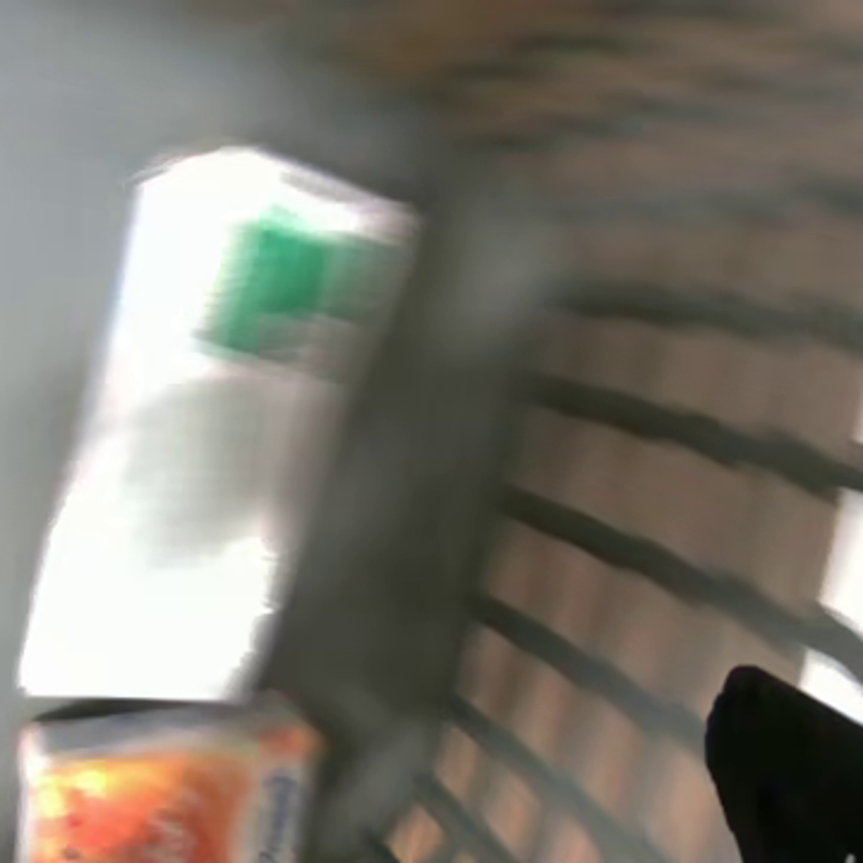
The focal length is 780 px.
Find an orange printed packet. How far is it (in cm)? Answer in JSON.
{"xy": [169, 780], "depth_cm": 18.9}
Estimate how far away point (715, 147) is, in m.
0.168
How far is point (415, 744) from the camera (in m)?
0.252
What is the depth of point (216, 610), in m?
0.208
